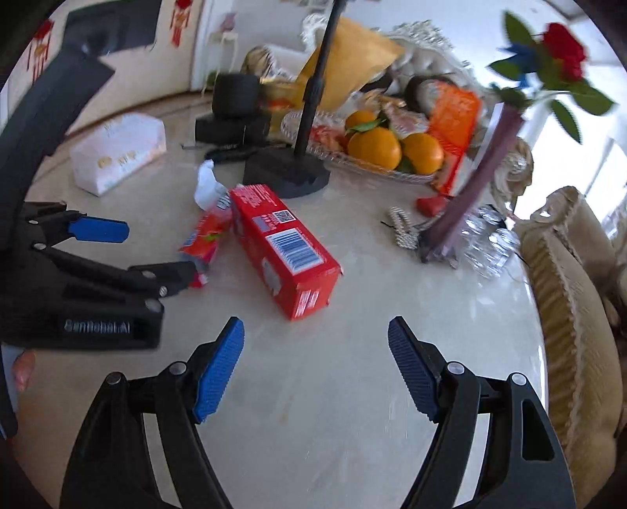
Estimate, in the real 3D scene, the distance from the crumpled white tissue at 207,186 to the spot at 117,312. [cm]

18.6 cm

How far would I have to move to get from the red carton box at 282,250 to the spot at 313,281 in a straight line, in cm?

2.7 cm

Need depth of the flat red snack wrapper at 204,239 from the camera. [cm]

17.1 cm

